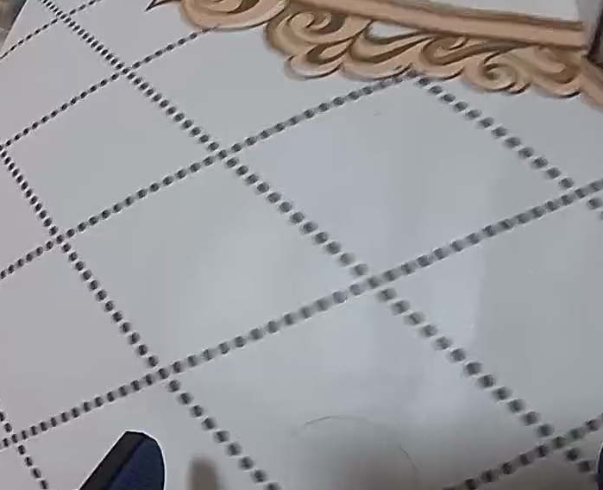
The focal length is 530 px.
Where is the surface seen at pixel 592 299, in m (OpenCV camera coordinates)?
(0.075, 0.014, 0.122)

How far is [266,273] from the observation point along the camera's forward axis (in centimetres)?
14.5

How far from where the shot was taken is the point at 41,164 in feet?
0.599

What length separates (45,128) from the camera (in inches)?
7.44

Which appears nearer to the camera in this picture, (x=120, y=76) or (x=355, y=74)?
(x=355, y=74)

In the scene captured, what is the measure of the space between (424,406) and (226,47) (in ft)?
0.448

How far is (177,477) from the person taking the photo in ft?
0.432

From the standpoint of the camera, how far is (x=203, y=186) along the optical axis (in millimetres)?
160

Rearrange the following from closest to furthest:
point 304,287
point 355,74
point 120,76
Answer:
1. point 304,287
2. point 355,74
3. point 120,76

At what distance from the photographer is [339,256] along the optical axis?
0.142 metres

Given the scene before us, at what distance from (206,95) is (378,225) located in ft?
0.251

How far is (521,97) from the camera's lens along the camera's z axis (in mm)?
146

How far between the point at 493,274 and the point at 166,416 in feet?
0.317

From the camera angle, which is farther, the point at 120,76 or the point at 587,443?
the point at 120,76

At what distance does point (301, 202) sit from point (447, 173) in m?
0.042

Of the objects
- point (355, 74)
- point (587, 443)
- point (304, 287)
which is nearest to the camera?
point (587, 443)

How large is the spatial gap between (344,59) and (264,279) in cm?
7.6

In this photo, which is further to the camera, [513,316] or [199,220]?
[199,220]

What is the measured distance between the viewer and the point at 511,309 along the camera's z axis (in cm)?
12.6

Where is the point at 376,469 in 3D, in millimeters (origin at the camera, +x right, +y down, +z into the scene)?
(17, 55, 121)

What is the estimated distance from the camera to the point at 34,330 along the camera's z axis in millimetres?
159

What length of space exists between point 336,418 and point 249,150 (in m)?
0.083

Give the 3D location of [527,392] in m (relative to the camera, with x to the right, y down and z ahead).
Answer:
(0.055, 0.036, 0.118)
